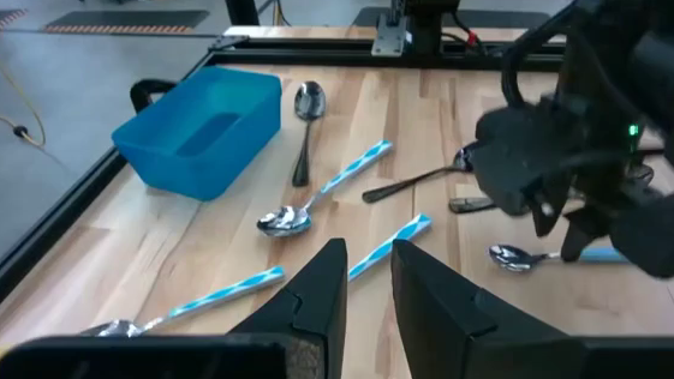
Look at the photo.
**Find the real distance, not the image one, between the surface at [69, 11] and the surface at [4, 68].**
About 46.1 inches

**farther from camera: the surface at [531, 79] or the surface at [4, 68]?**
The surface at [4, 68]

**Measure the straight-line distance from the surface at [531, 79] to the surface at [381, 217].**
About 14.5 inches

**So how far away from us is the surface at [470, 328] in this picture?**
About 2.4 inches

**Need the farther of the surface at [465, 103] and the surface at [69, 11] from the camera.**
The surface at [69, 11]

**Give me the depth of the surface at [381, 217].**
About 15.7 inches

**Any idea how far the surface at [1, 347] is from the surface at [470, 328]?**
About 12.0 inches

